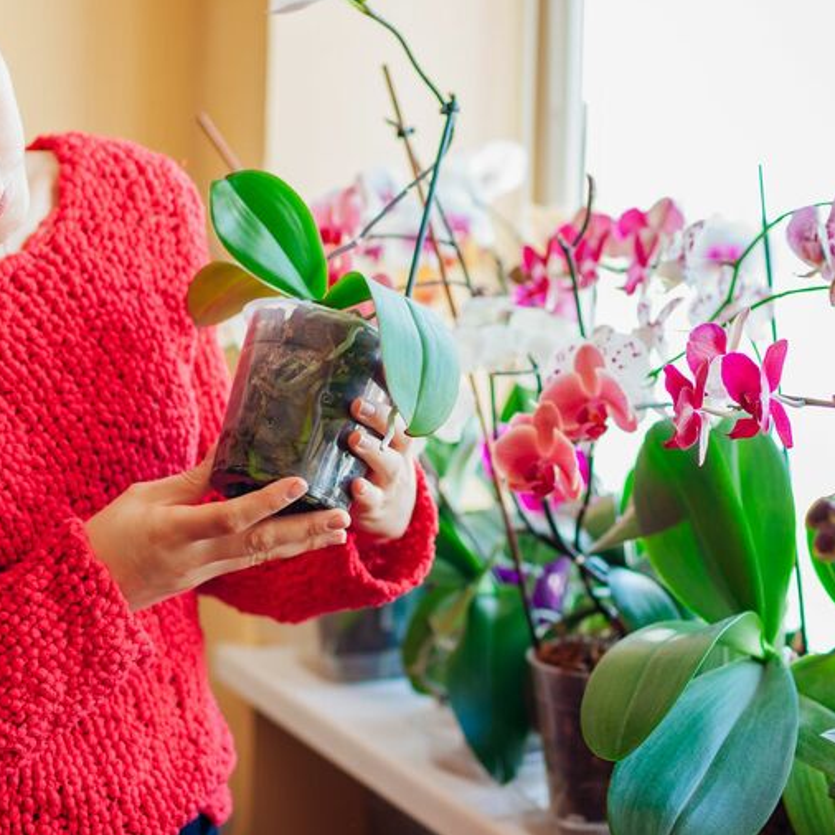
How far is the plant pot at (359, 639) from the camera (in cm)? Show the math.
Endpoints: (316, 634), (406, 634)
True size ≈ 10.5 cm
Apparent size = 406 − 316 = 90 px
Focal length ≈ 1330 px
Distance = focal length × true size / apparent size = 1330 × 10.5 / 90 = 155.2 cm
